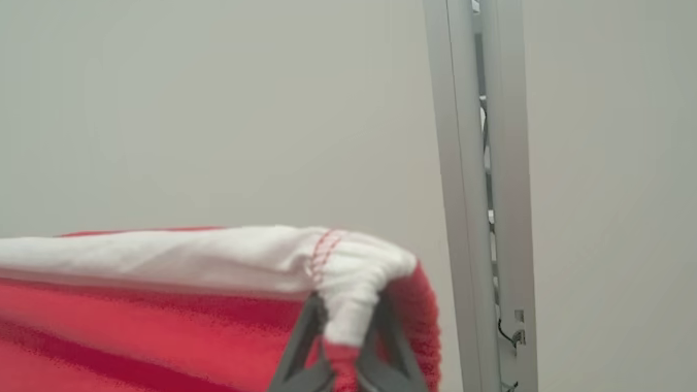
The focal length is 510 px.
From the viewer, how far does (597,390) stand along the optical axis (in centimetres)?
42.5

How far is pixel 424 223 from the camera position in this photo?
47.2 cm

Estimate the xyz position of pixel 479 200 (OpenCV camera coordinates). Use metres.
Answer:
(0.114, 0.005, 0.448)

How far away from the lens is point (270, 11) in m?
0.513

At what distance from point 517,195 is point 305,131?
0.693ft

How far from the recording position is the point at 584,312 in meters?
0.424

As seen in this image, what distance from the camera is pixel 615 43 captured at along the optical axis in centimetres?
39.0

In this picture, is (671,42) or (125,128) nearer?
(671,42)

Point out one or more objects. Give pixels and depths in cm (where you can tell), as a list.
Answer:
- metal post (460, 153): 45.0 cm
- cloth (93, 380)

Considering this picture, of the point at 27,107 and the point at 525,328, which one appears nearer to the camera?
the point at 525,328

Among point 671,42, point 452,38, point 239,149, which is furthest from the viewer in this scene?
point 239,149

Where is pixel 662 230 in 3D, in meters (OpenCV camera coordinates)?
(0.240, 0.027, 0.389)

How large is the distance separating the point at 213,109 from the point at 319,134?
0.130m

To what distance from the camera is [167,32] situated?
1.872ft

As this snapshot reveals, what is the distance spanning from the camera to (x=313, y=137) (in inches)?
20.16

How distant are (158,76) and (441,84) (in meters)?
0.325

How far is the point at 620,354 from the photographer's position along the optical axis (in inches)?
16.30

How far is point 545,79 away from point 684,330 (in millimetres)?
225
